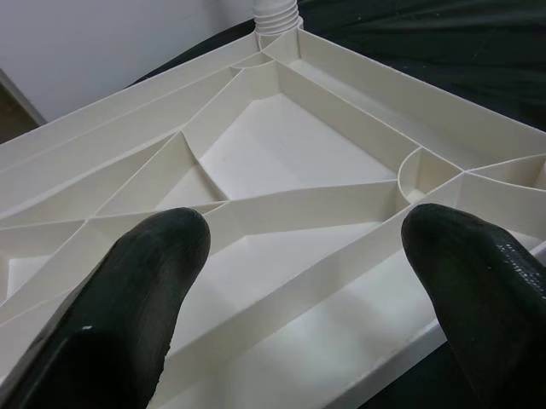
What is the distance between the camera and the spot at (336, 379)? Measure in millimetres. Around 126 millimetres.
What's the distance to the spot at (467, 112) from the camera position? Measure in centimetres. The camera is 19.3 centimetres from the spot at (467, 112).
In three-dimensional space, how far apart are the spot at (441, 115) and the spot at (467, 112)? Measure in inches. 0.7 inches
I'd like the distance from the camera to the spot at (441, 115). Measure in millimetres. Maybe 210 millimetres.
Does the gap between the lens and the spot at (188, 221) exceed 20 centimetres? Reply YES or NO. NO.
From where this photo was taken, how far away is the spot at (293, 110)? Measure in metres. The camera is 0.272 metres from the spot at (293, 110).
